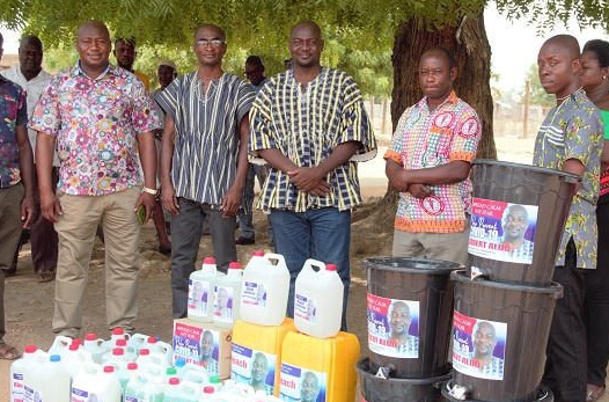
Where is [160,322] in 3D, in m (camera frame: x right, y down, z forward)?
(-1.17, 0.99, 6.38)

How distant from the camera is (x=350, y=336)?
4.12m

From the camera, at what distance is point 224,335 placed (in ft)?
15.2

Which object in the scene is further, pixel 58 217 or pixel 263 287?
pixel 58 217

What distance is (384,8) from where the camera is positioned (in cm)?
479

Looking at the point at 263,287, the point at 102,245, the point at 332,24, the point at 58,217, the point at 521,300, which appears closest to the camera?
the point at 521,300

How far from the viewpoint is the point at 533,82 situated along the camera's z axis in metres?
74.2

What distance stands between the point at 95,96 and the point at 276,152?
53.2 inches

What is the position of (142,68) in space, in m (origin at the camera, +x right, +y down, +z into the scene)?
(-3.38, -2.76, 16.45)

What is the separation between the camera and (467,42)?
25.9ft

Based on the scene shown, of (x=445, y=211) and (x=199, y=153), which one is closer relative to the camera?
(x=445, y=211)

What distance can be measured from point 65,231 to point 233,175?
121 centimetres

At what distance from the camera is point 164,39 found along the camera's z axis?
23.8ft

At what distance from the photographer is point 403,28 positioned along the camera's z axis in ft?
26.5

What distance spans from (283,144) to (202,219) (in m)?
0.95

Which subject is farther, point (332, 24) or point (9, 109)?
point (332, 24)

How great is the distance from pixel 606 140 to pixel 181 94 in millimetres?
2789

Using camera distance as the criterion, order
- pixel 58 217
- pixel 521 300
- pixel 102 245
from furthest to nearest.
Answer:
pixel 102 245
pixel 58 217
pixel 521 300

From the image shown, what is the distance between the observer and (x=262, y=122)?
197 inches

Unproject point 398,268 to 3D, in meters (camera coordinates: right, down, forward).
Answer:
(0.44, 0.31, 3.66)

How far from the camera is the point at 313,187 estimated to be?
15.8ft

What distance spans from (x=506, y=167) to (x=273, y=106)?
1.94m

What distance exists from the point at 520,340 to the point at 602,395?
6.05 feet
